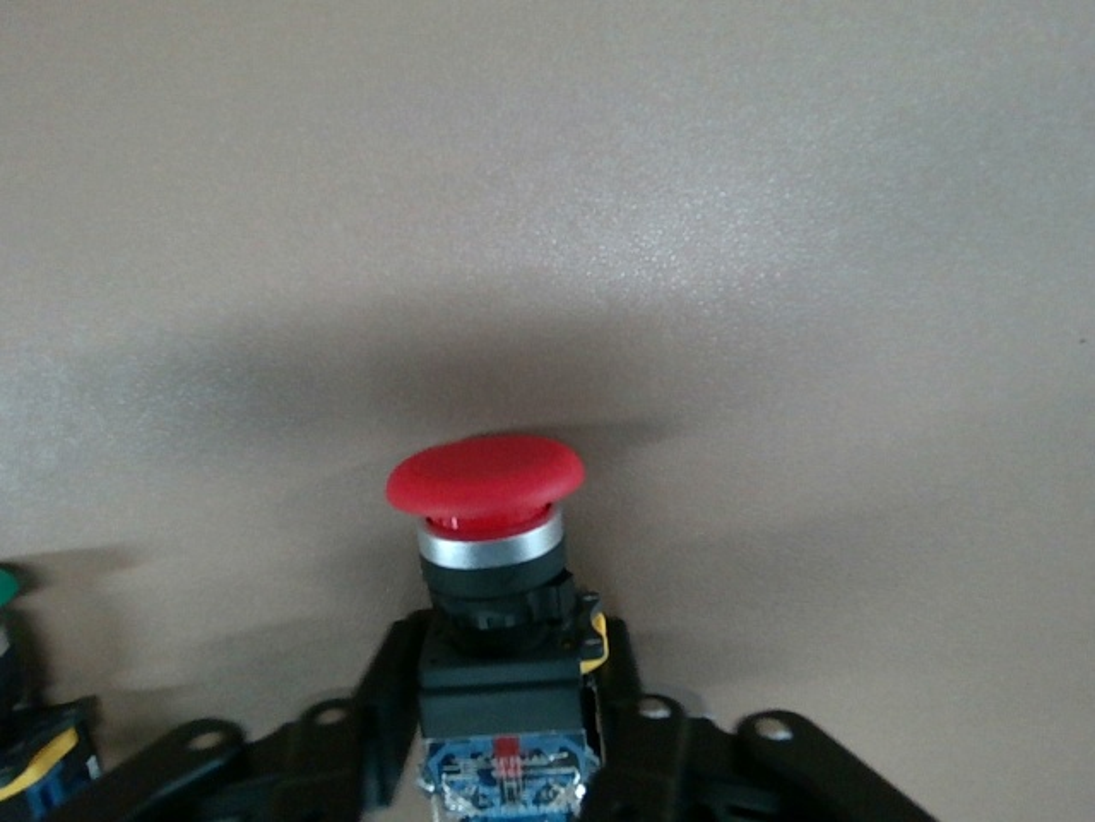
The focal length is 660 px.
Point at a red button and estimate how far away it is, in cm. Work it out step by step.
Pixel: (481, 487)
Endpoints: (387, 487), (577, 487)
Size in pixels = 577 - 387 = 190 px
Real size: about 3.7 cm
Depth = focal length * real size / size in pixels = 660 * 3.7 / 190 = 12.9 cm
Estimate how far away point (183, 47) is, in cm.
13.7
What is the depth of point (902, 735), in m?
0.158
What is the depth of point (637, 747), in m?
0.104
